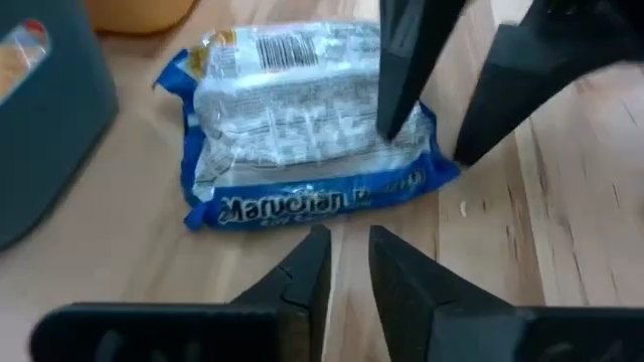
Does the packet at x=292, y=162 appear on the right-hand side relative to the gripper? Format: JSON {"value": false}
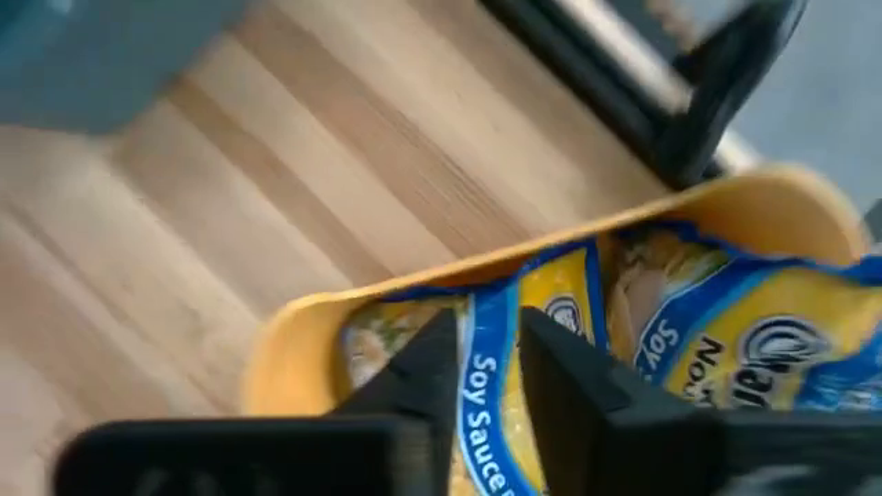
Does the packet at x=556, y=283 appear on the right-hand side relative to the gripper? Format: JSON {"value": true}
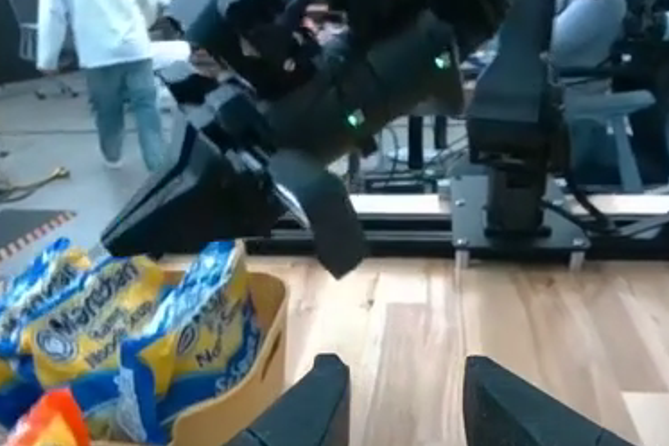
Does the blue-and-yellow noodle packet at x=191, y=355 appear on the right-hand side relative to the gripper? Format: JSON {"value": false}
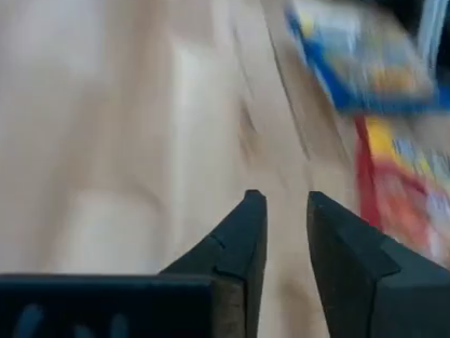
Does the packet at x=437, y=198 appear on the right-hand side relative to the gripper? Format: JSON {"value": true}
